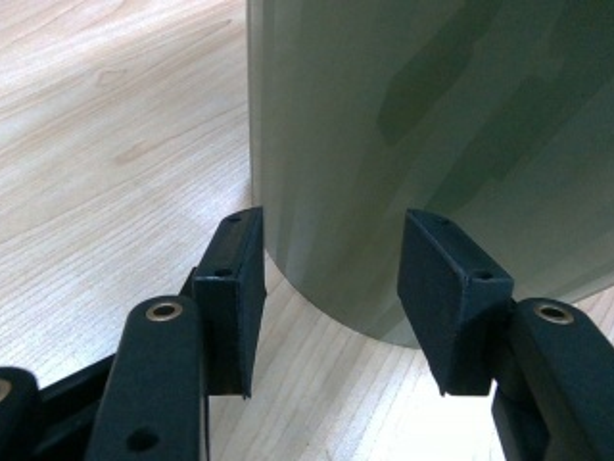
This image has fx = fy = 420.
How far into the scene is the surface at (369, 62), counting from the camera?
Close to 94 mm.
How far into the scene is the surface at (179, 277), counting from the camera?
Close to 181 mm.
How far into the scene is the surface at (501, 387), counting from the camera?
Close to 73 mm.
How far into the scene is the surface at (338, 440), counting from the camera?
Close to 157 mm.
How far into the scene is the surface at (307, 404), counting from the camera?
Close to 162 mm.
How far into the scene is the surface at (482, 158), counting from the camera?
Close to 99 mm.
